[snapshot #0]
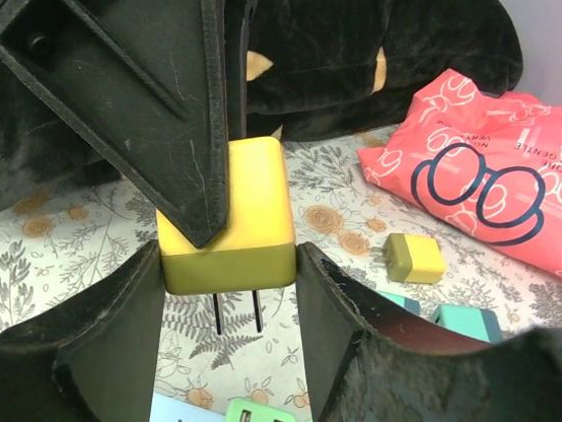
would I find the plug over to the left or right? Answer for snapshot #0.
Right.
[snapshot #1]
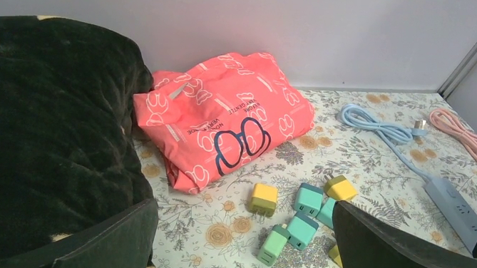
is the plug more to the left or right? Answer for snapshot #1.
Right.
